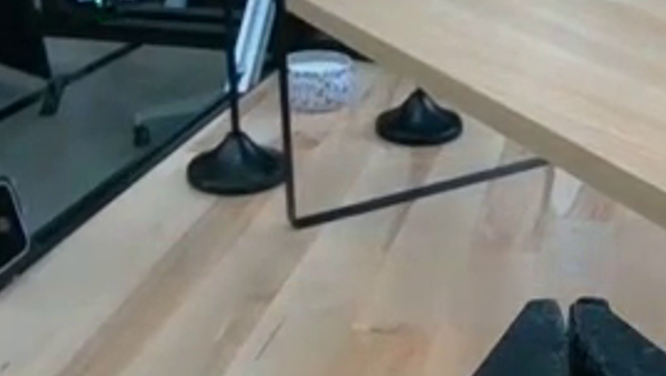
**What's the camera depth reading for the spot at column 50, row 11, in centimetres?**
89.3 cm

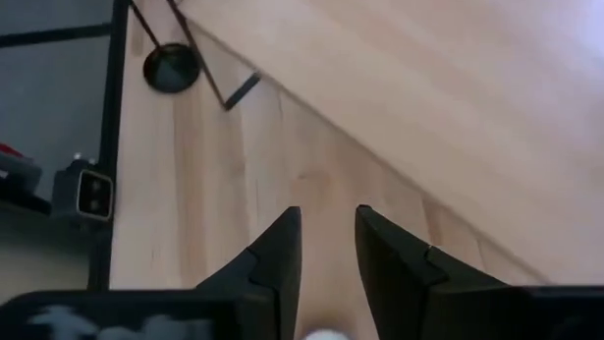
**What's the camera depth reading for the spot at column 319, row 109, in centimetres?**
19.9 cm

